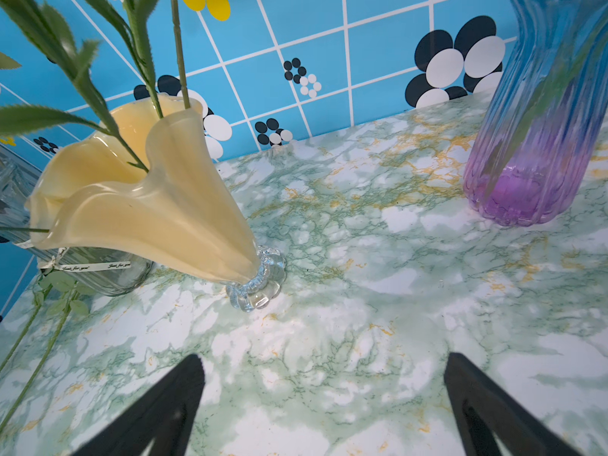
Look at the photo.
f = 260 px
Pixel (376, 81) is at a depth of 17.0 inches.
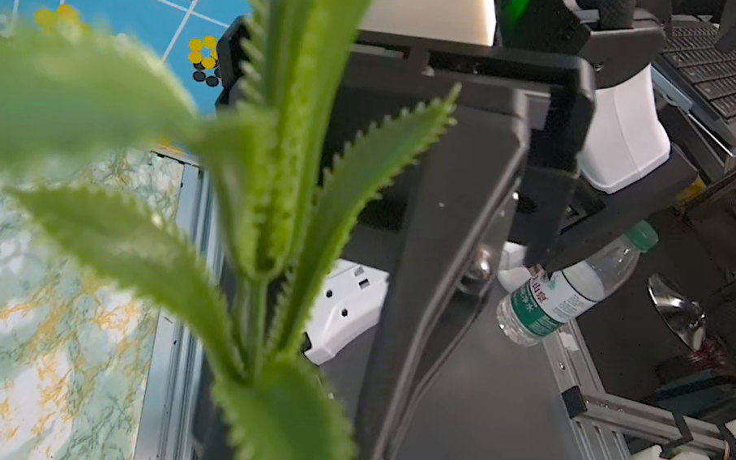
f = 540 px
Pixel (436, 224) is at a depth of 5.0 inches.
